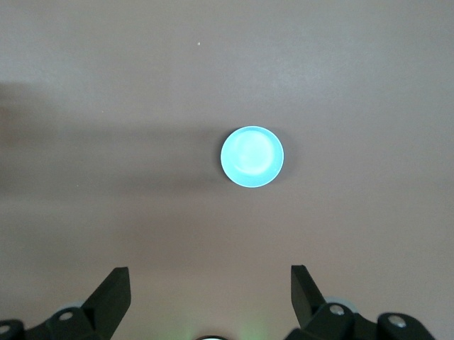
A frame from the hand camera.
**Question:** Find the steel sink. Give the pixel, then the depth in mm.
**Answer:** not in view

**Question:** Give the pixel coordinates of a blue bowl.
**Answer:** <252, 156>

